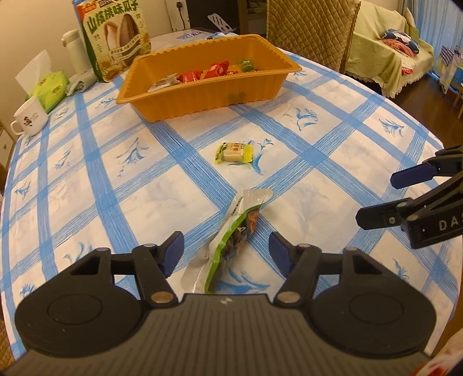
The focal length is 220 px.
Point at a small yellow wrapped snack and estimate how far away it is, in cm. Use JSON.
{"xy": [235, 152], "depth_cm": 25.0}
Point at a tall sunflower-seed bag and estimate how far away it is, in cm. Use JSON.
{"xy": [115, 38], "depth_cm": 41.5}
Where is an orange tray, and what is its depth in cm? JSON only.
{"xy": [202, 95], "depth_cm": 29.3}
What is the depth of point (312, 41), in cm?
71.5
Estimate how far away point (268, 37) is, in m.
0.85
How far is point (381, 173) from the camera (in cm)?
22.5
